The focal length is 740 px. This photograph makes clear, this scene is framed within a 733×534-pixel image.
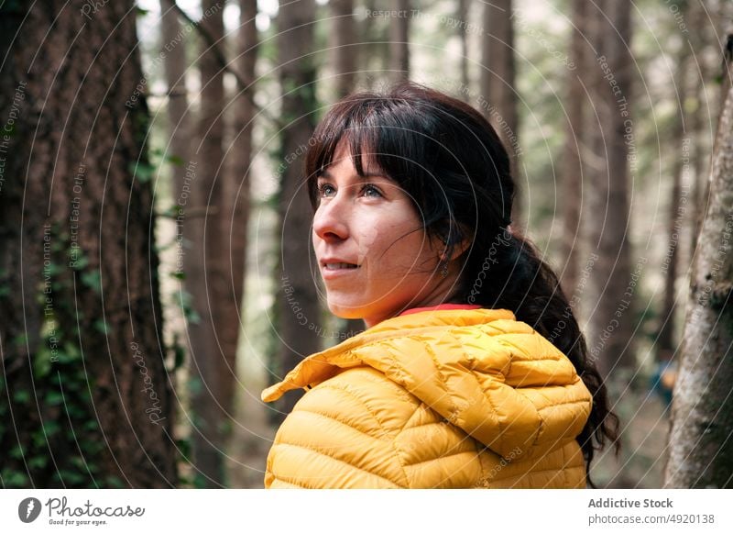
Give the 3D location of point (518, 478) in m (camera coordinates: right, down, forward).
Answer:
(0.33, 0.46, 1.62)

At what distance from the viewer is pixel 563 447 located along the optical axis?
66.7 inches

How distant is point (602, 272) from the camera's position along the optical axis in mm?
8297

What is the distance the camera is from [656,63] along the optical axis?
1098 cm

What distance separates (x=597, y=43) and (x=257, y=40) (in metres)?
4.08

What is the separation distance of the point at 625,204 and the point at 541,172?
285 inches

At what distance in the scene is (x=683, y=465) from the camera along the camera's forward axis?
231cm

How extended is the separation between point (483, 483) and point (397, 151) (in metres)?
0.73

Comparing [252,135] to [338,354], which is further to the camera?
[252,135]

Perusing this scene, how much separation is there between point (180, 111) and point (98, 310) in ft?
21.9

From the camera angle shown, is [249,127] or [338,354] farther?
[249,127]

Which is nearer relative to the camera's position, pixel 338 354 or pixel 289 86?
pixel 338 354

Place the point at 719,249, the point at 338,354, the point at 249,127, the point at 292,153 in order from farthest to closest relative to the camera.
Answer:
the point at 249,127
the point at 292,153
the point at 719,249
the point at 338,354

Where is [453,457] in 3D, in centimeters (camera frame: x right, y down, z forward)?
(17, 36, 141)

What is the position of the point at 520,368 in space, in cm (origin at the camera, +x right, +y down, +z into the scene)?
(31, 20, 148)

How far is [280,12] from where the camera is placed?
6.76m

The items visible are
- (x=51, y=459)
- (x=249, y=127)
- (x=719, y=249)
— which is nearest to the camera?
(x=719, y=249)

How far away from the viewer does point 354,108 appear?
5.75 feet

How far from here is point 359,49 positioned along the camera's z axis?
1202 cm

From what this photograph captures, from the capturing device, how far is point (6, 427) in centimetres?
296

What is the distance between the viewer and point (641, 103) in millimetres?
11695

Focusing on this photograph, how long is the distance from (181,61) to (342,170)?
837 centimetres

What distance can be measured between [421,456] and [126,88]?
7.71 feet
